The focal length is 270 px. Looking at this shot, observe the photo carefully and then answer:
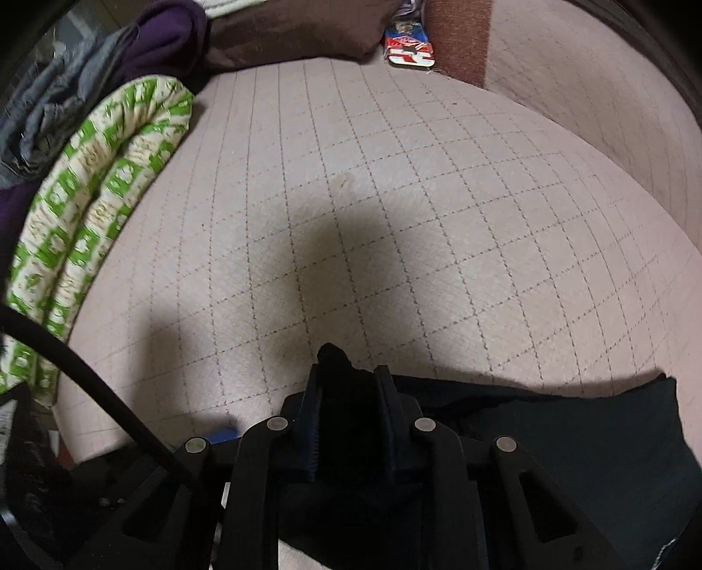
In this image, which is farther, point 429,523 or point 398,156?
point 398,156

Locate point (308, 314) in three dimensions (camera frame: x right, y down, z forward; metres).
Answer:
(-0.029, 0.009, 0.201)

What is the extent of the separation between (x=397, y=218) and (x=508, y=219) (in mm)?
100

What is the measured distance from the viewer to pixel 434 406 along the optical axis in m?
0.14

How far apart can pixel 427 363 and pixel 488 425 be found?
0.205 feet

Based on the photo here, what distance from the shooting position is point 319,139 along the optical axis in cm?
24.8

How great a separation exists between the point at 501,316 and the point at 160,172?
45.2cm

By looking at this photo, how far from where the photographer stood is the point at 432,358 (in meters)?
0.18

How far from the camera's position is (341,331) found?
0.19 metres

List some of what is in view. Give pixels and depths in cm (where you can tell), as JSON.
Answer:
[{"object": "pale pink grid-stitched quilt", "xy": [395, 176], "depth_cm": 22.3}, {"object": "pants", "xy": [549, 443], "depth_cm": 13.4}, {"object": "green-and-cream printed roll", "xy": [101, 211]}]

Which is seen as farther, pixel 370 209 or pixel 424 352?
pixel 370 209

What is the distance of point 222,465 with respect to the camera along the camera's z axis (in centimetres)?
6.5

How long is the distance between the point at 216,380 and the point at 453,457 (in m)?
0.19

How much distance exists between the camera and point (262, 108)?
283mm

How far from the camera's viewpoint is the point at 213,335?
208 millimetres

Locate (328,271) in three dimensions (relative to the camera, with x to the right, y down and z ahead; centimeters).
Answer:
(-1.4, -2.4, 20.8)

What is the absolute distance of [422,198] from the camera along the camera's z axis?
8.36 inches

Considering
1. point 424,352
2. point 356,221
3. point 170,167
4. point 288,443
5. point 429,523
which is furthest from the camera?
point 170,167
